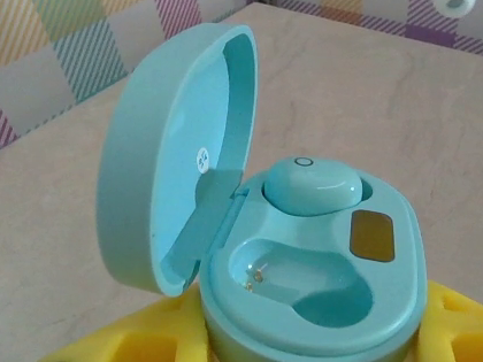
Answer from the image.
When pixel columns are numbered from the right, which object has the smaller column index, the earbud at (303,186) or the lid? Answer: the earbud
For the longest reach from an image edge to the lid, should the arm enter from the right or left edge? Answer: right
If I pad the canvas so the light-blue oval plastic charging case at (334,318) ends up centred, which side needs the extra padding, right or left? Answer: right
Which half of the picture (left or right) would you mask so that the part of the light-blue oval plastic charging case at (334,318) disappears? Answer: right
